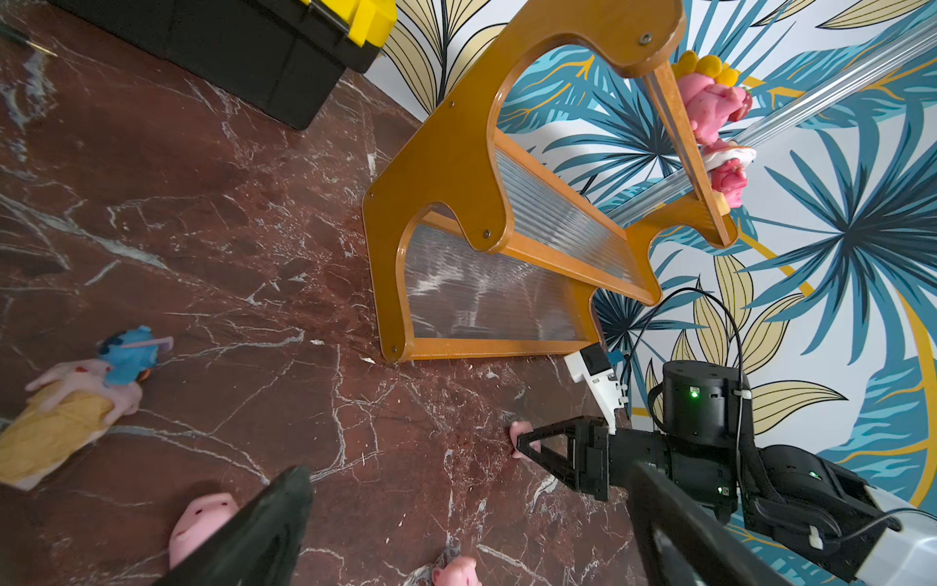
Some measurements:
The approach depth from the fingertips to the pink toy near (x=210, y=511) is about 47 millimeters.
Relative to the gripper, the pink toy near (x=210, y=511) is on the left.
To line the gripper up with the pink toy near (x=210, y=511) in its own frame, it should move 141 millimeters to the left and 93 millimeters down.
